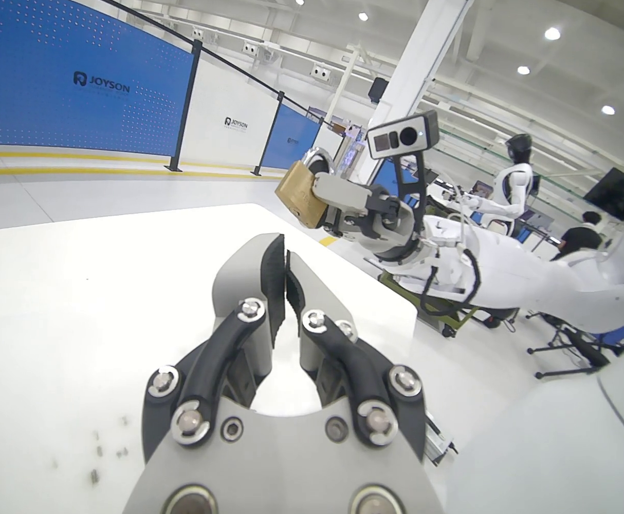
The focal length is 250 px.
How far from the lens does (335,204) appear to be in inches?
7.76

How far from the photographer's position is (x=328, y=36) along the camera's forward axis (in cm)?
489.6

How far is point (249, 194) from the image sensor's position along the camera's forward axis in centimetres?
271.4

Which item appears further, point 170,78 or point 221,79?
point 221,79

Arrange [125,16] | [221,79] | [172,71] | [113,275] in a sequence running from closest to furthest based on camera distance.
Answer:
[113,275], [125,16], [172,71], [221,79]

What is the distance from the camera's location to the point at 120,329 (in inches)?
10.59

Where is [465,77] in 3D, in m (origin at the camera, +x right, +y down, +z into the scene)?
(2.908, -3.380, 4.586)

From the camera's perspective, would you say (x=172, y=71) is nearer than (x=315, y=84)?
Yes

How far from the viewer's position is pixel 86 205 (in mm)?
1334

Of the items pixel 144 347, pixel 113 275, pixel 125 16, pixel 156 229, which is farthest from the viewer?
pixel 125 16

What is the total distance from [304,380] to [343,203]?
0.253m

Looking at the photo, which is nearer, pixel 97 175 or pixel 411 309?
pixel 411 309

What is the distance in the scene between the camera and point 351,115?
5.345 m

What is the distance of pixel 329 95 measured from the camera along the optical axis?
5323 millimetres

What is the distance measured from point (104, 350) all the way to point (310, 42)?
674.5 centimetres

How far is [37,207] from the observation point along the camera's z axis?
112.6 centimetres

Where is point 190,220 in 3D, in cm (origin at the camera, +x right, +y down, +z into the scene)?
(-27.9, -8.4, 54.4)

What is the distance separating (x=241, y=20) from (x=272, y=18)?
2.385ft

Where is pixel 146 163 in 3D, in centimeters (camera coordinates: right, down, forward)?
(-158.0, -89.6, 218.5)

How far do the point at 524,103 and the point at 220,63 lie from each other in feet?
17.476

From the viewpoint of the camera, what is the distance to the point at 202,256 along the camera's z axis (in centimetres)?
45.7

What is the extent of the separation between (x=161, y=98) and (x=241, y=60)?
15.577ft

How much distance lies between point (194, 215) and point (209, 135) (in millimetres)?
2535
